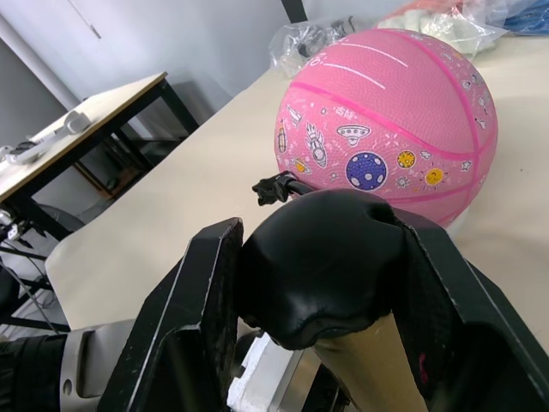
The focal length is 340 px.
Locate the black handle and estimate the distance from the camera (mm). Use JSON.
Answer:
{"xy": [322, 258], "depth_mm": 73}

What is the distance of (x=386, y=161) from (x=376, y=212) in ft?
0.46

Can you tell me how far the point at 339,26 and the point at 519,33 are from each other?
31.4 cm

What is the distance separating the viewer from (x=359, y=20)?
0.67 meters

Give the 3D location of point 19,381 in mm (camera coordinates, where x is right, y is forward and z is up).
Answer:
(-163, 207, -114)

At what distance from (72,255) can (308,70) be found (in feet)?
2.00

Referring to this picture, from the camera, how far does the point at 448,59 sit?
0.22 metres

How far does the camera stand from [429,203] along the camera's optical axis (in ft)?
0.76

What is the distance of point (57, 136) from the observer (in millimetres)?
1312

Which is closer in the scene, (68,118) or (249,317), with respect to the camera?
(249,317)

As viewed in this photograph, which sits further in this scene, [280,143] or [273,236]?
[280,143]

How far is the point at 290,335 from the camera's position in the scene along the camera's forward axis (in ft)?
0.23

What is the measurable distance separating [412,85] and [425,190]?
0.07 metres

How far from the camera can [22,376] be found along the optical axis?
209 millimetres

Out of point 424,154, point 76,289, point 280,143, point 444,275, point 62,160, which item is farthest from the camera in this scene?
point 62,160

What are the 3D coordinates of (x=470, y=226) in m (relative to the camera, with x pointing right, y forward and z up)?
(0.161, 0.277, -0.021)

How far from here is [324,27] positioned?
667 millimetres

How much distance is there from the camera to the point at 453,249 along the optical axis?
69mm
